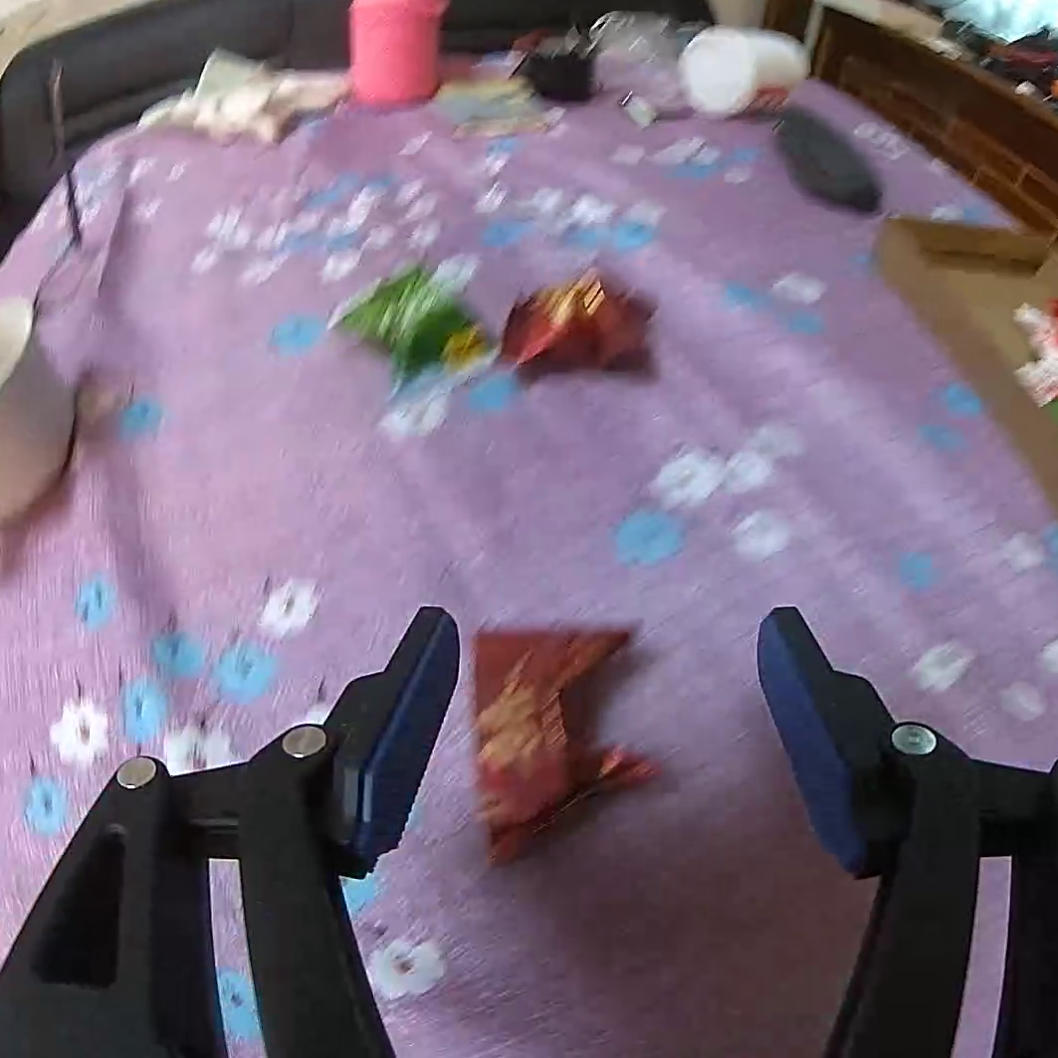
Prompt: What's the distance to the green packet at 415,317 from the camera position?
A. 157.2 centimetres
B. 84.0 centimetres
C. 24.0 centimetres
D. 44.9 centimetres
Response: C. 24.0 centimetres

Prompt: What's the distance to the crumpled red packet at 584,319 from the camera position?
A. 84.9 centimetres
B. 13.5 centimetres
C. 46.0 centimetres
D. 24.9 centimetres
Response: D. 24.9 centimetres

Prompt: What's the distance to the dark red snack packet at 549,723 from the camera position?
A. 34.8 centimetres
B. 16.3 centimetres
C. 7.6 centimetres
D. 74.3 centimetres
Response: B. 16.3 centimetres

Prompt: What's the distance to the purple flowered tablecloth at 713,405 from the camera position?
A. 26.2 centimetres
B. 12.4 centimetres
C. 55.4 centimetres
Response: A. 26.2 centimetres

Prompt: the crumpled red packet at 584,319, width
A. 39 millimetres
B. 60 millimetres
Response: A. 39 millimetres

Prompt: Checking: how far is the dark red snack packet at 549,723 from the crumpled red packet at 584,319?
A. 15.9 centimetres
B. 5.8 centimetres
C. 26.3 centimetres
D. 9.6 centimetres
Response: A. 15.9 centimetres

